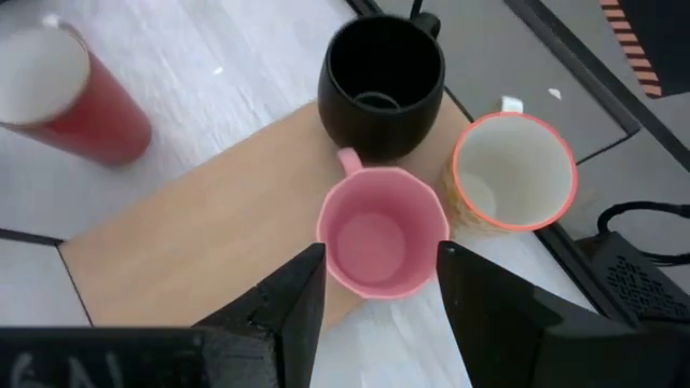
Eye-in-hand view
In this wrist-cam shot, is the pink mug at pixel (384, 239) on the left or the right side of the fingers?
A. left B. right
B. right
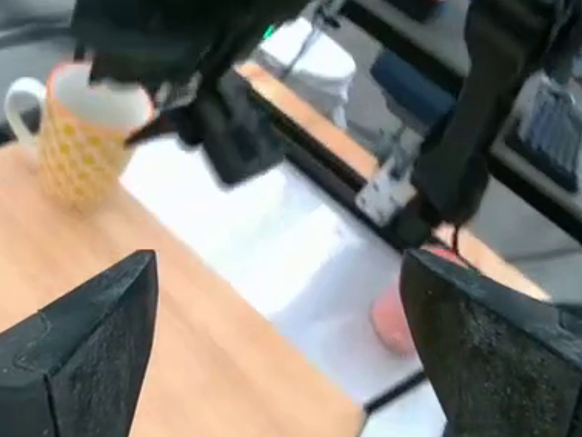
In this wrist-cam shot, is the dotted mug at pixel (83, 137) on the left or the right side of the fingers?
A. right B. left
B. left
